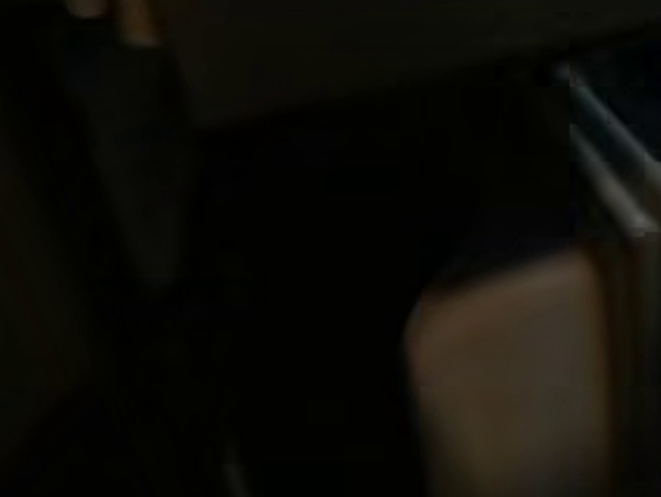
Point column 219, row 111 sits 7.3 cm from the camera.
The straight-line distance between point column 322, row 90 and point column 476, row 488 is 4.8 cm.
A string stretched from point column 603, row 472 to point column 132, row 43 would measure 6.3 cm.
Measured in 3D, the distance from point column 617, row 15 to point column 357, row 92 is 3.2 cm.
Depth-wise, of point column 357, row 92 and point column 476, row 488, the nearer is point column 357, row 92.
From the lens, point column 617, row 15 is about 8.9 cm away.
